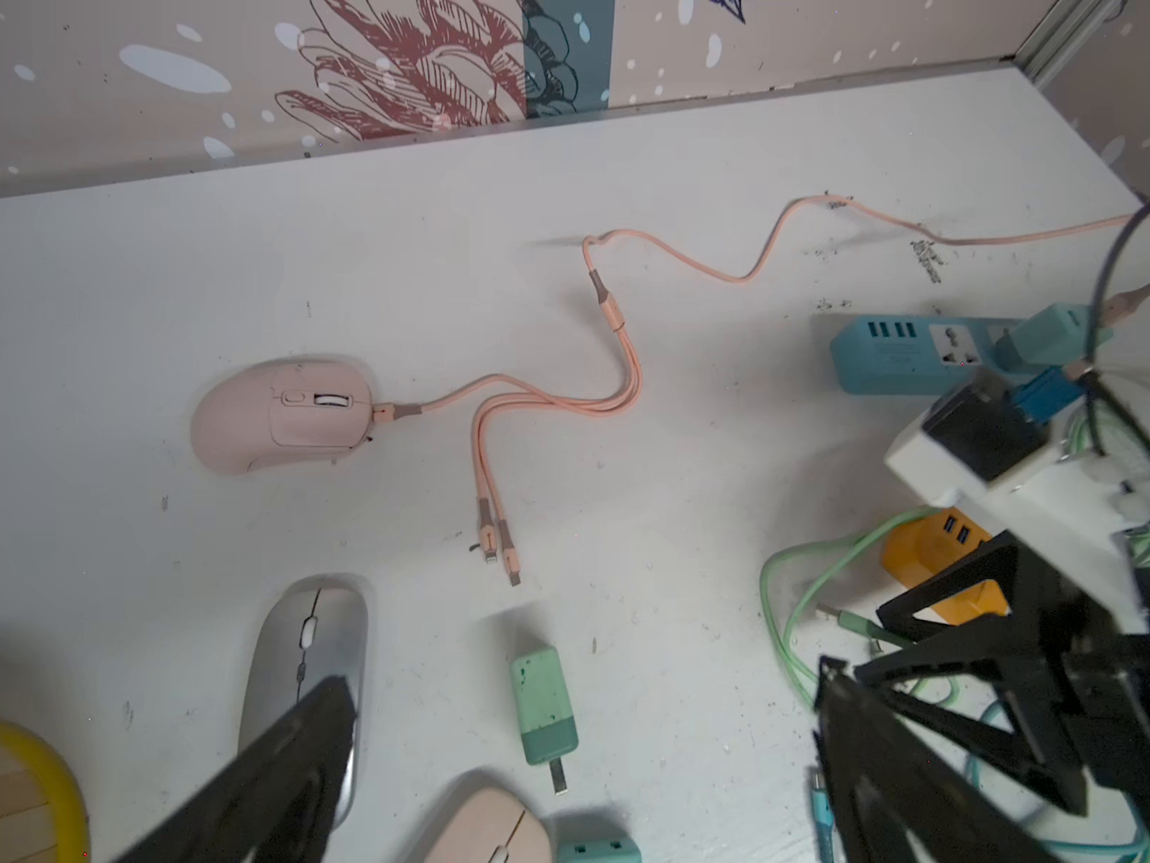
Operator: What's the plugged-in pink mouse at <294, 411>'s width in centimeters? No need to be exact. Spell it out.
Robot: six centimetres
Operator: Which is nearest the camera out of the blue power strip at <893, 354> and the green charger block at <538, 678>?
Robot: the green charger block
